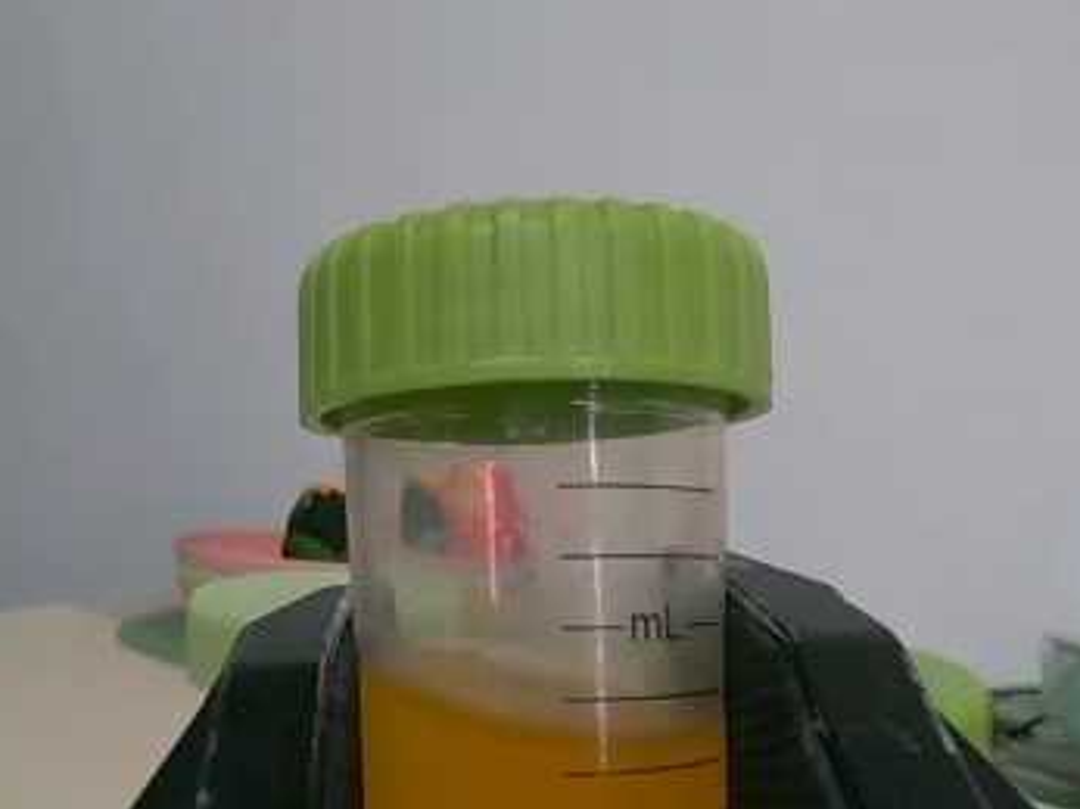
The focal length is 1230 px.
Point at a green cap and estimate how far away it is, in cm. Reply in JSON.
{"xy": [493, 290], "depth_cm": 7.6}
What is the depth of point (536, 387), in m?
0.077
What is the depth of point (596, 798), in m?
0.080
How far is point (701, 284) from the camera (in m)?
0.078
